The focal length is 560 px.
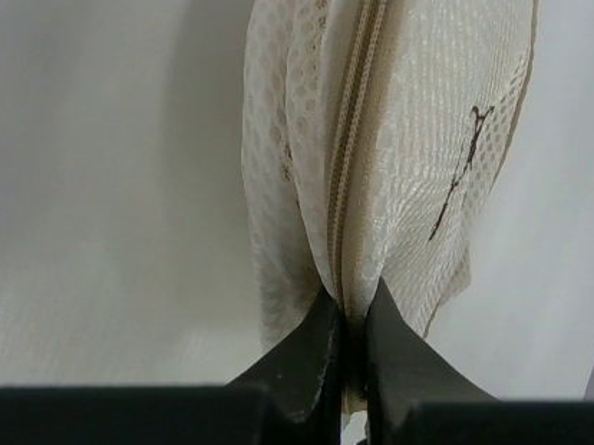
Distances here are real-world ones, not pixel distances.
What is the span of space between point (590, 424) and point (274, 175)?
103 millimetres

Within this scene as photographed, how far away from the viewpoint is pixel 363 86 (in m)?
0.102

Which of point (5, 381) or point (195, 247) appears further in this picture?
point (195, 247)

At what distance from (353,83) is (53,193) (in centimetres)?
10.8

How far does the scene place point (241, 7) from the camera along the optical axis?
19.9cm

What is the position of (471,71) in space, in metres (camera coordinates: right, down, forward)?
(0.044, -0.038, 0.137)

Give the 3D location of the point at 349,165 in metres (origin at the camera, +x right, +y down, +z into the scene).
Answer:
(0.010, -0.011, 0.106)

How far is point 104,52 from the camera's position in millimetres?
172

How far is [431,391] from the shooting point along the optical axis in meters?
0.075

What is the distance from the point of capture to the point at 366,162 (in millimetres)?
104

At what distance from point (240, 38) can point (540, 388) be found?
45.6 centimetres

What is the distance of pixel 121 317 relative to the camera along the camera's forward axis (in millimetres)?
196

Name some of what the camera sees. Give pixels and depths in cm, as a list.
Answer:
- zipper (372, 88): 10.2 cm

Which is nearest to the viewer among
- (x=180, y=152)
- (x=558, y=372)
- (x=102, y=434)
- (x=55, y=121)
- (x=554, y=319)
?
(x=102, y=434)

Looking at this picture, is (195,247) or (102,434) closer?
(102,434)

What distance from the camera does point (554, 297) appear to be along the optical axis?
48.2 cm

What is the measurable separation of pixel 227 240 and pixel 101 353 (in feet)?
0.192

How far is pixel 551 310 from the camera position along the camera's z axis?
1.587 ft
